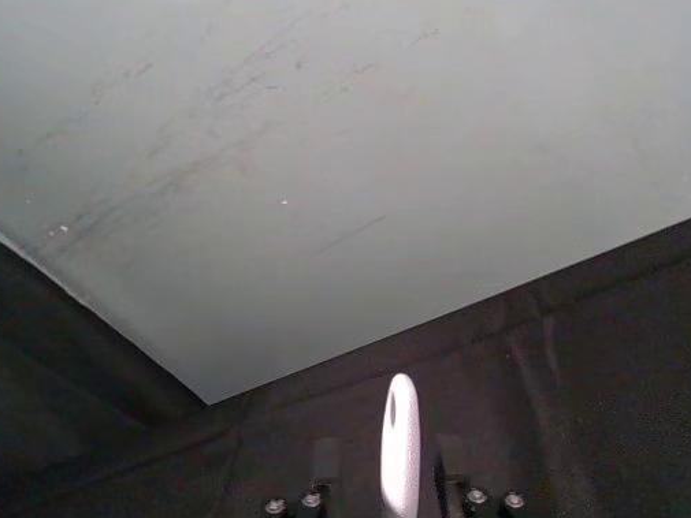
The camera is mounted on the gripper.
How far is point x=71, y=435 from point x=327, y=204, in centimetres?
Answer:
58.9cm
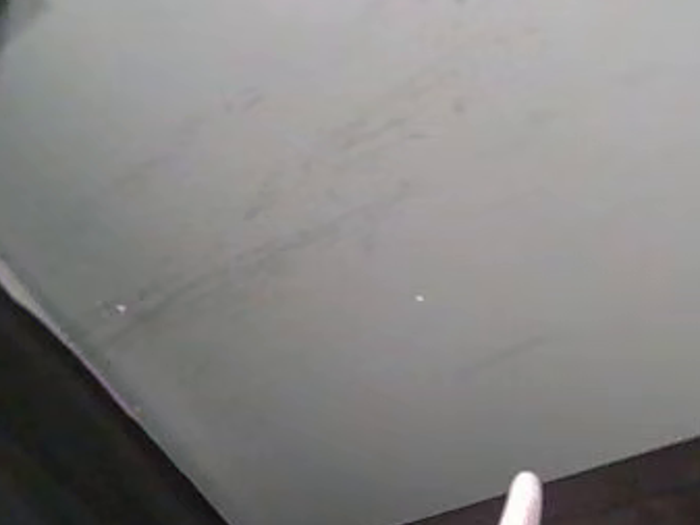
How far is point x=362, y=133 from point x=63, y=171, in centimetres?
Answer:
33.4cm
